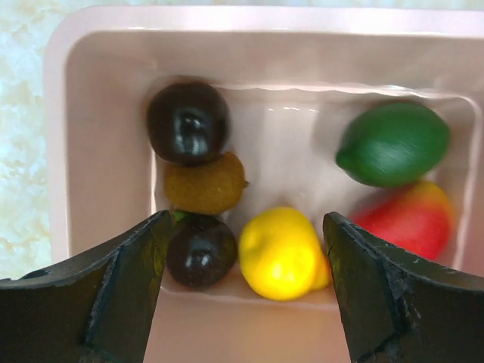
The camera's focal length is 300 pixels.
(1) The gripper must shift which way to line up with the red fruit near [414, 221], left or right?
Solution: Right.
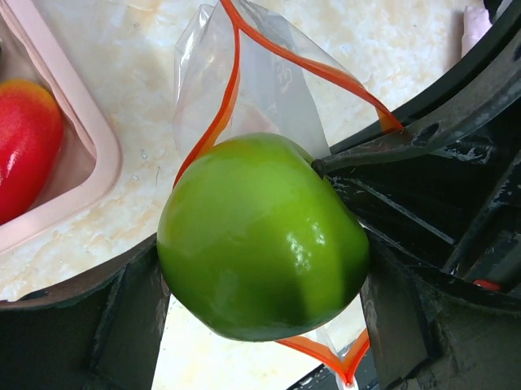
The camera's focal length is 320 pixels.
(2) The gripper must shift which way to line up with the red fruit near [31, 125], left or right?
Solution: Left.
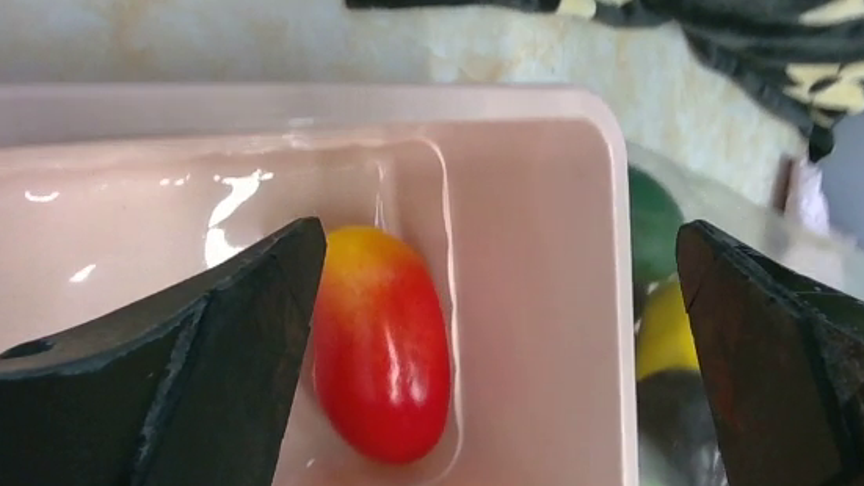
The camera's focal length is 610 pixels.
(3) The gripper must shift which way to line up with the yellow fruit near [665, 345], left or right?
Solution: Right.
